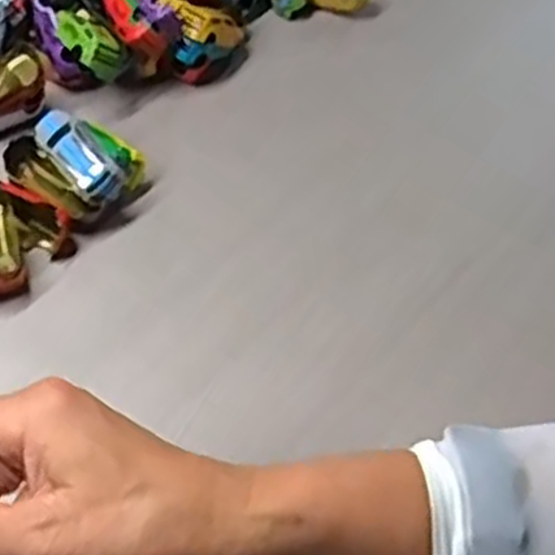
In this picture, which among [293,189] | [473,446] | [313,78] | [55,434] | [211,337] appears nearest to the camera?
[55,434]

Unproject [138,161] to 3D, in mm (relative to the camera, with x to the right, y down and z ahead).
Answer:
(-83, -69, 554)

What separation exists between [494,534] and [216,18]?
39.3 centimetres

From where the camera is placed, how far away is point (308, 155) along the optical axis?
2.067 ft

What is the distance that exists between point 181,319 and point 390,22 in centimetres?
31.7

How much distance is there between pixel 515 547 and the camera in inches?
14.04

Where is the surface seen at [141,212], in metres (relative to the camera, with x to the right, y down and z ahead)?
(-0.082, -0.039, 0.559)

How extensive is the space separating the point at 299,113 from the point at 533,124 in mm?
164

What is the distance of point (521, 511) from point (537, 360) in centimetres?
19.2

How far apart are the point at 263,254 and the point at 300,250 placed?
0.024 meters

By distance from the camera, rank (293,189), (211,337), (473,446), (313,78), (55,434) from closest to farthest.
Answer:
(55,434) < (473,446) < (211,337) < (293,189) < (313,78)

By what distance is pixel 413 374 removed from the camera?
20.02 inches

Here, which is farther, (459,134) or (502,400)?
(459,134)

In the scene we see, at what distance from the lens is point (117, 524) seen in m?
0.320

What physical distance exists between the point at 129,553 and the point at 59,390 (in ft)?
0.215

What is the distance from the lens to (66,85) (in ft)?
2.019

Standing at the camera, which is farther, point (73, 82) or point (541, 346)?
point (73, 82)

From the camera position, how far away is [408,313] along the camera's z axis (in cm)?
54.3

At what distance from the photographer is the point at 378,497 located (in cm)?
34.8

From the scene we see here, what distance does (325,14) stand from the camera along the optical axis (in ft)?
2.255

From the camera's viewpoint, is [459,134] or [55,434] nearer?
[55,434]

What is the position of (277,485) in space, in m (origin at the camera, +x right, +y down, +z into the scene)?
(0.000, 0.076, 0.345)

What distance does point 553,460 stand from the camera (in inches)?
14.46
